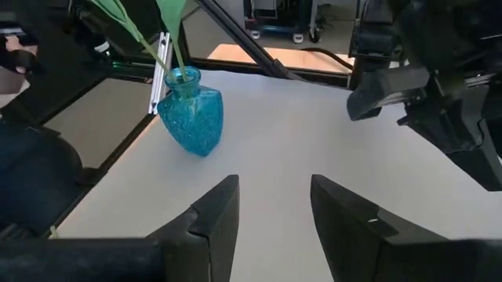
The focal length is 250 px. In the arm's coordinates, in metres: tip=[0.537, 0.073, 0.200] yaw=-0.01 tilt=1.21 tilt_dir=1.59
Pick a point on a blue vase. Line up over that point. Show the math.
Blue vase: pixel (190, 110)
Going straight down, the gripper lands: below the picture
Offset right in the picture: about -0.099 m
Offset up in the picture: about 0.201 m
Picture right, in the arm's axes = (cos(yaw), sin(yaw)) = (cos(-0.01), sin(-0.01)) = (1.000, -0.010)
Picture up, in the arm's axes = (-sin(yaw), cos(yaw)) = (0.010, 1.000)
Move = offset right * picture right + offset up * picture up = -0.099 * (1.000, -0.010) + 0.201 * (0.010, 1.000) = (-0.097, 0.202) m
Target = tip + move = (0.537, 0.073) + (-0.097, 0.202) = (0.440, 0.275) m
Distance to move = sqrt((-0.097)^2 + 0.202^2) = 0.224 m
Already lined up (within 0.02 m)? 0.224 >= 0.02, so no
